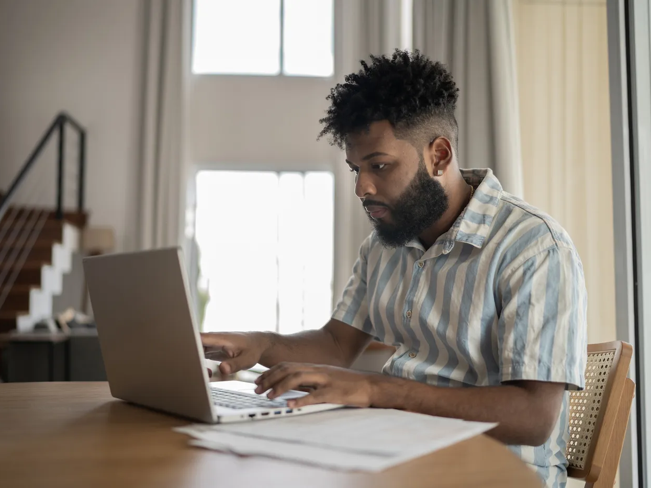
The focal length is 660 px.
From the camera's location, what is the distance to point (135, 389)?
3.40 feet

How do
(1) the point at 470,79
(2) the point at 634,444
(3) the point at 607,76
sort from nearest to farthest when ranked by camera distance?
(2) the point at 634,444, (3) the point at 607,76, (1) the point at 470,79

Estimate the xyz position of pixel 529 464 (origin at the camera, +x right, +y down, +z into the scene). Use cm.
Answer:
(34, 37, 112)

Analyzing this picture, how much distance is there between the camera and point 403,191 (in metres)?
1.40

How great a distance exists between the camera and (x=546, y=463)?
1148 mm

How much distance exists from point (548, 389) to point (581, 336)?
0.12m

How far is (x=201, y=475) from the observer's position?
648 millimetres

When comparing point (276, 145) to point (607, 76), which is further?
point (276, 145)

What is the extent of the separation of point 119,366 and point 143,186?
405 centimetres

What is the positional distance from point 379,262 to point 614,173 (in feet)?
3.65

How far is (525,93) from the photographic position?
10.6ft

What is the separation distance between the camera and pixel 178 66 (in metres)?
4.99

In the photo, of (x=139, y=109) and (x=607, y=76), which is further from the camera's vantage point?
(x=139, y=109)

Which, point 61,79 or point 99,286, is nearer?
point 99,286

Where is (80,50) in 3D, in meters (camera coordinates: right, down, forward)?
(-1.99, -1.57, 5.36)

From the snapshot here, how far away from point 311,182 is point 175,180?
1095 mm

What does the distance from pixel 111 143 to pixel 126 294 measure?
4.62m

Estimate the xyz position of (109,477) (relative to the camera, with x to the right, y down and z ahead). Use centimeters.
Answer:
(-21, 23, 65)

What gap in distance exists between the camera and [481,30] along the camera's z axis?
4.04 m

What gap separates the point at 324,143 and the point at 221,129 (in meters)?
0.83

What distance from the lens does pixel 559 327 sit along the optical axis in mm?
1096

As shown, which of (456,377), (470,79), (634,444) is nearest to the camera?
(456,377)

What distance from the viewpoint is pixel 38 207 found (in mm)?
5120
